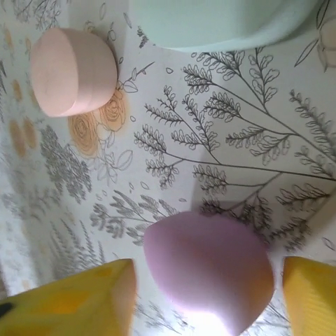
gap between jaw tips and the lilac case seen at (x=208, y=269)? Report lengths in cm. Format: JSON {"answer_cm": 0.6}
